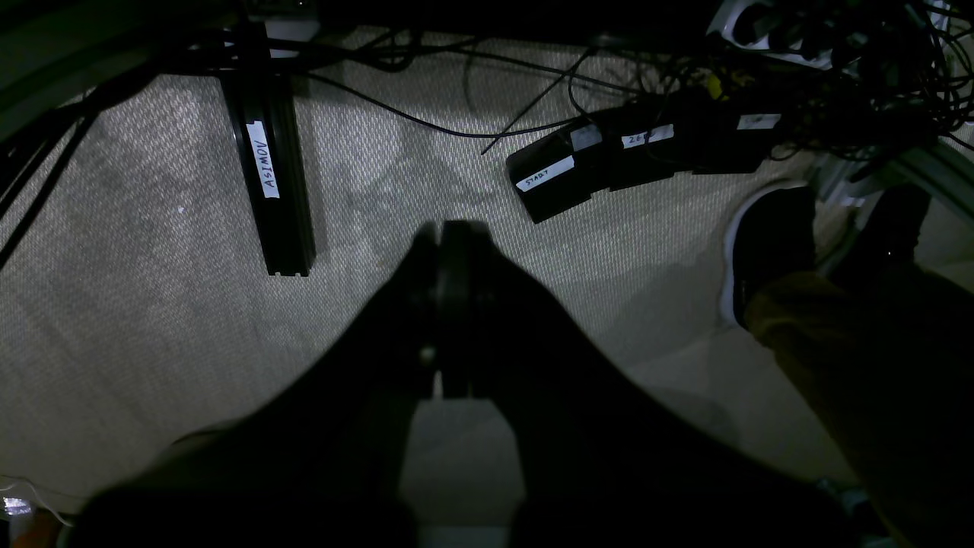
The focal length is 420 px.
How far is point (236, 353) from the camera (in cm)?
70.1
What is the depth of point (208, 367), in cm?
71.1
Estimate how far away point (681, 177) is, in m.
0.61
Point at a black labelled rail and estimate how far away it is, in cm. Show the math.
Position in the image: (266, 183)
Opposite edges: (241, 159), (299, 145)
Apparent size = √((299 - 241)² + (159 - 145)²) = 60 px
True size ≈ 6.7 cm
Distance from the camera = focal length × true size / apparent size = 420 × 6.7 / 60 = 46.9 cm
